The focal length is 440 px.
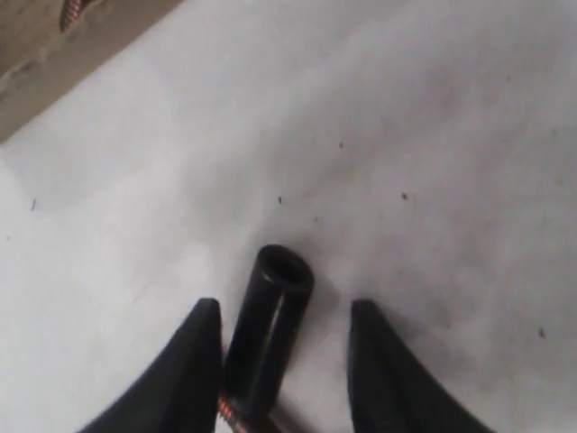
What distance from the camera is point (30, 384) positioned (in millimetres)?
170

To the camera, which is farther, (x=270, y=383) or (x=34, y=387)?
(x=34, y=387)

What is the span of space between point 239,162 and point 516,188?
0.222 feet

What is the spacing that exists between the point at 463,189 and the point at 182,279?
8.4cm

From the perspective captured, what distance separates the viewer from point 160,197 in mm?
130

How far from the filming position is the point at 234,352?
0.12 meters

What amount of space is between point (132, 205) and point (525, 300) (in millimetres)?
109

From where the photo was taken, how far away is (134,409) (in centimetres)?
7.7

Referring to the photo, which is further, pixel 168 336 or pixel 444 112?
pixel 168 336

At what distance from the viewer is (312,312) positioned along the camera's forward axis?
4.94 inches

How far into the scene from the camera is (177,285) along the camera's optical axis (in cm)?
13.7

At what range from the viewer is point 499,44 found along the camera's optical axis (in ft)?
0.31

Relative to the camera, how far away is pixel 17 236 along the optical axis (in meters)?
0.15

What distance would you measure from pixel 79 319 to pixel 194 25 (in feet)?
0.34

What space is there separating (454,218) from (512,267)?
0.058 ft

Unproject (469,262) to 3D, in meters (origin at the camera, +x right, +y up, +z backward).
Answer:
(0.042, -0.016, -0.110)

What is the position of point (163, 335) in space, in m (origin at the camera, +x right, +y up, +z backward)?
(-0.042, -0.044, -0.143)

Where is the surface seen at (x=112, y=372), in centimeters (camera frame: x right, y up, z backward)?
(-6.3, -6.0, -15.4)

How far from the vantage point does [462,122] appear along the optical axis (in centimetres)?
10.2
